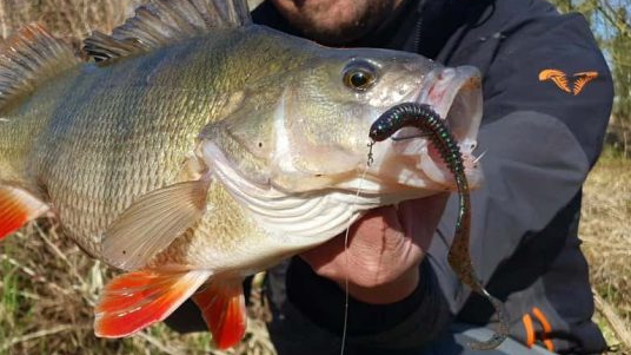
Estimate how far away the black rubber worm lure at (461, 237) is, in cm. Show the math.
Edges: (396, 104), (508, 332)
Real size ≈ 9.7 cm
Size in the image = √((508 - 396)² + (332 - 104)²) = 254 px
Focal length ≈ 820 px
Depth = focal length · real size / size in the image = 820 · 9.7 / 254 = 31.3 cm
